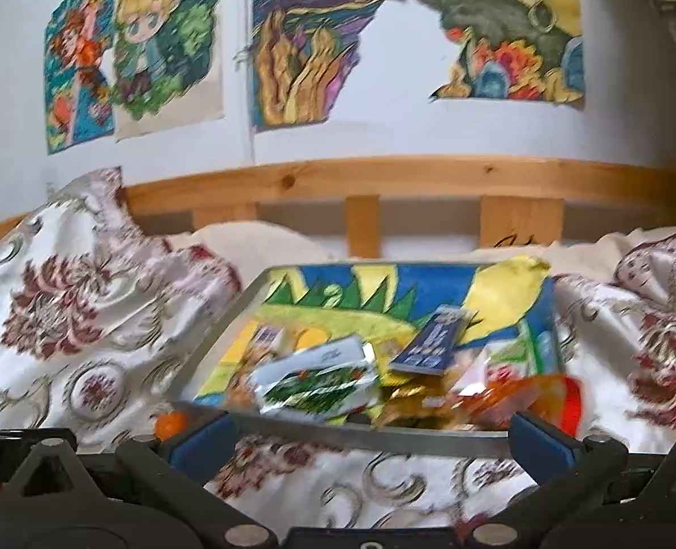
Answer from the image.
Let me know the depth of the spot at (47,355). Answer in meters. Answer in a sentence. From the viewpoint of this photo, the spot at (47,355) is 0.430 metres away.
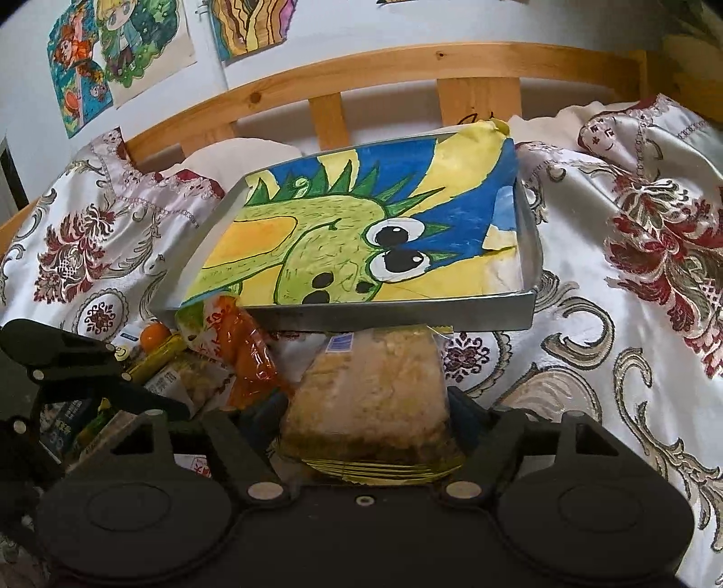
Let me know the depth of the spot at (437,276). Answer in meters. Answer in a sentence. From the viewpoint of this photo, the spot at (437,276) is 0.250 metres away.
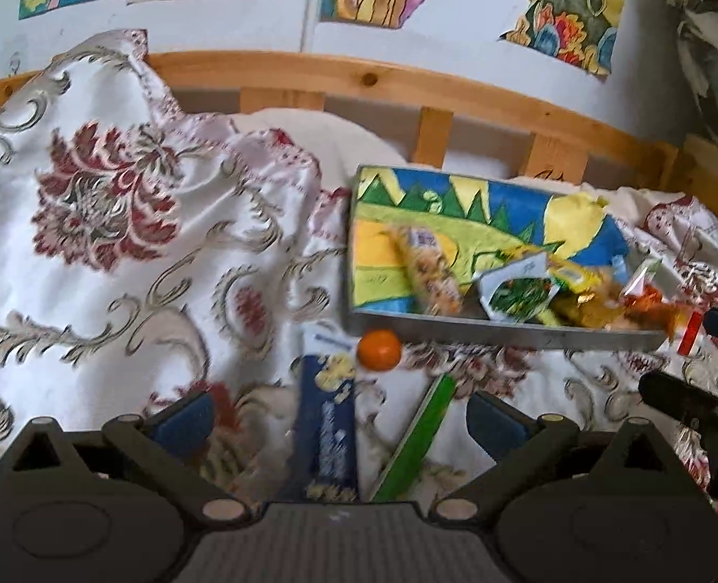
Let me know the depth of the spot at (5,365). Answer in meters. Answer in a sentence. From the viewpoint of this photo, the spot at (5,365) is 0.163 metres away.
